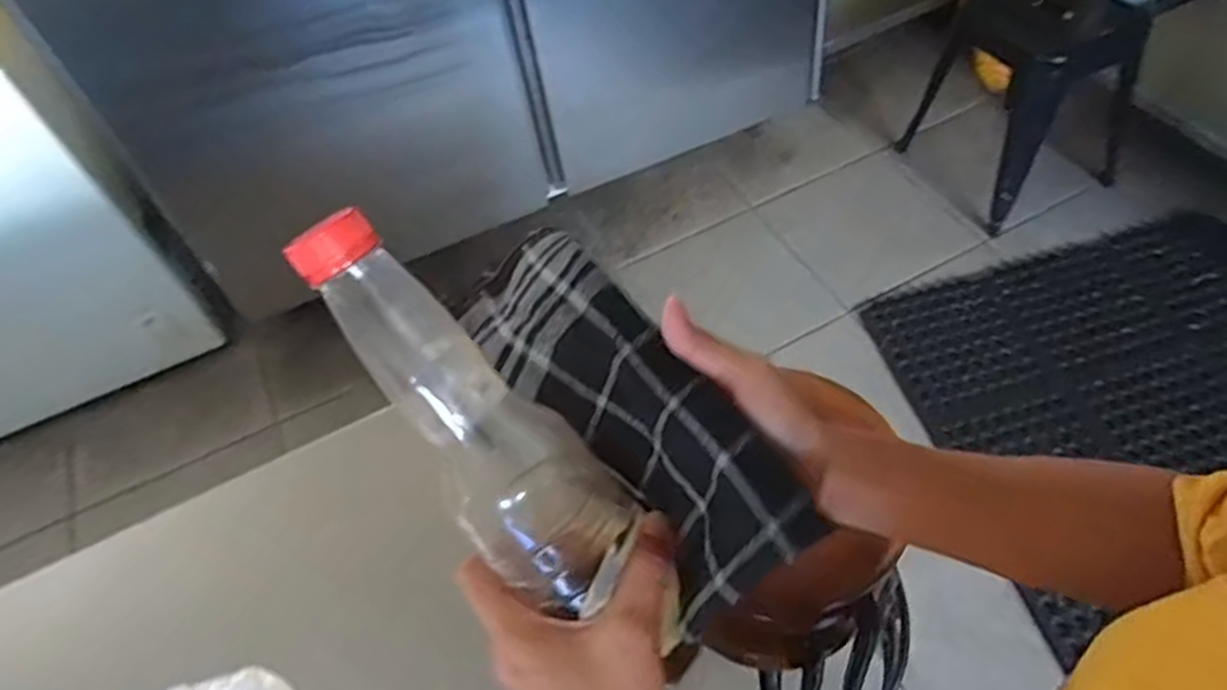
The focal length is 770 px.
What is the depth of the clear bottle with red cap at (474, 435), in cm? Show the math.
Opposite edges: (292, 239), (613, 589)
Physical size ≈ 21.0 cm
Apparent size = √((613 - 292)² + (589 - 239)²) = 475 px
Distance from the camera = focal length × physical size / apparent size = 770 × 21.0 / 475 = 34.0 cm
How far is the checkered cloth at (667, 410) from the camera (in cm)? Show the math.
Opposite edges: (517, 246), (762, 581)
Physical size ≈ 19.8 cm
Apparent size = √((762 - 517)² + (581 - 246)²) = 415 px
Distance from the camera = focal length × physical size / apparent size = 770 × 19.8 / 415 = 36.7 cm
